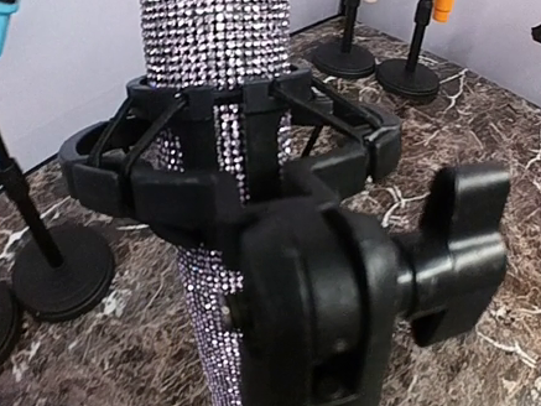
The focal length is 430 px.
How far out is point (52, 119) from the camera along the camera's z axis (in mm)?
515

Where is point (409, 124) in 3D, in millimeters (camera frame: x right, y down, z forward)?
(199, -113, 581)

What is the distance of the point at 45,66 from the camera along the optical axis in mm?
465

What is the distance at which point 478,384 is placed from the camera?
1.073 feet

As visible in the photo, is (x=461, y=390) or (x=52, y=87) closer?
(x=461, y=390)

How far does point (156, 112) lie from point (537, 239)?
487 millimetres

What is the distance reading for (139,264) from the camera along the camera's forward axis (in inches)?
16.32

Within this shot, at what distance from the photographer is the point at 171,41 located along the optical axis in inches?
3.81

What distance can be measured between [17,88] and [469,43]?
79.3cm

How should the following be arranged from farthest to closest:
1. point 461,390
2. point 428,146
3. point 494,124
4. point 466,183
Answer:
point 494,124 > point 428,146 > point 461,390 > point 466,183

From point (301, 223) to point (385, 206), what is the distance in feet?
1.42

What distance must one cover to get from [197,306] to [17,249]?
15.08 inches

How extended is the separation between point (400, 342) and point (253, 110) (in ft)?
1.06

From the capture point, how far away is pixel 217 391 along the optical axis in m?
0.16

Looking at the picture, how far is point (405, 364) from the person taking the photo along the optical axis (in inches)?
13.58

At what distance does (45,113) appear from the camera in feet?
1.64

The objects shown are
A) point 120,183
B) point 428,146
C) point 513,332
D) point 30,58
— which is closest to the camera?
point 120,183

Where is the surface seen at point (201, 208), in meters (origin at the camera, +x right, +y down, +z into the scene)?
(-0.014, 0.001, 0.083)

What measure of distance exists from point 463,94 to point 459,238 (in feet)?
2.22

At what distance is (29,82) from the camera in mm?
460

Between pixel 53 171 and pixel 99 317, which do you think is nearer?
pixel 99 317

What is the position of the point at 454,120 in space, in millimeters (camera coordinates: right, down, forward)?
(278, -124, 592)

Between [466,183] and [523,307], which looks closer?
[466,183]
